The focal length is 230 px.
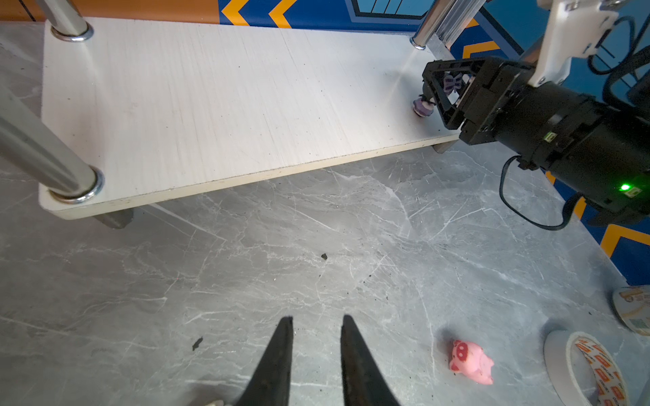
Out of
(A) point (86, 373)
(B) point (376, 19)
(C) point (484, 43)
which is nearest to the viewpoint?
(A) point (86, 373)

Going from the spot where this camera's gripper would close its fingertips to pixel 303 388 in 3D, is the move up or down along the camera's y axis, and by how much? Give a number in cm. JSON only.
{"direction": "down", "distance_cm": 11.4}

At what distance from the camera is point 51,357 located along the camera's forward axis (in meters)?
0.174

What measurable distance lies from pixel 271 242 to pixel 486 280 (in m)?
0.301

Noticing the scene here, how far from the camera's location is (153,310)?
20.3 centimetres

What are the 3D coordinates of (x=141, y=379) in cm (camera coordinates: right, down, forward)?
(-14.2, 13.7, 18.3)

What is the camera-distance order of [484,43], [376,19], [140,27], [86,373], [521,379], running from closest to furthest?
[86,373] → [140,27] → [521,379] → [376,19] → [484,43]

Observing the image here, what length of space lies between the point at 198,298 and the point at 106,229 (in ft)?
0.356

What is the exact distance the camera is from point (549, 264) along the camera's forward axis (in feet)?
1.198

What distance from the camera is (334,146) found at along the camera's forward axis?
0.824 feet

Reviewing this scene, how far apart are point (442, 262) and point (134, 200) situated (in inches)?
13.72

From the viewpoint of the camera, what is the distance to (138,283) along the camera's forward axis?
0.681 feet

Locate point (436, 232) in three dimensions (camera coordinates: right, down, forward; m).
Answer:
(0.172, 0.046, 0.326)

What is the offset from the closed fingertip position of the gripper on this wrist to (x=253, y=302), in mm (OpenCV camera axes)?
(-62, 46, 133)

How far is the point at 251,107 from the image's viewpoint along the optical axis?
0.240 meters

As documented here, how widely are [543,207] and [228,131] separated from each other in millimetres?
545

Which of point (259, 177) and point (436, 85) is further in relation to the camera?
point (436, 85)

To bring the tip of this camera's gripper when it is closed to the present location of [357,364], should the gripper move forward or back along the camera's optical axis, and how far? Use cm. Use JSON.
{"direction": "back", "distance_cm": 2.7}

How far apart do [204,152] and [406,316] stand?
0.271m

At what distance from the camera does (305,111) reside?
0.260 m

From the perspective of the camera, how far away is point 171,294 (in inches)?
8.31

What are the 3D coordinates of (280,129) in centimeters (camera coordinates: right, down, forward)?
(-3.9, -6.7, 23.9)

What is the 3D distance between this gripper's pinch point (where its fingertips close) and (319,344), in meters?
0.160

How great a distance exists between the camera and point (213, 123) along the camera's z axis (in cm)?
22.0

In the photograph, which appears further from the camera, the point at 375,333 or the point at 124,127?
the point at 375,333

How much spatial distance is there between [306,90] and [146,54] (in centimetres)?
16.6

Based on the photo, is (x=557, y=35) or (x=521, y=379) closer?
(x=557, y=35)
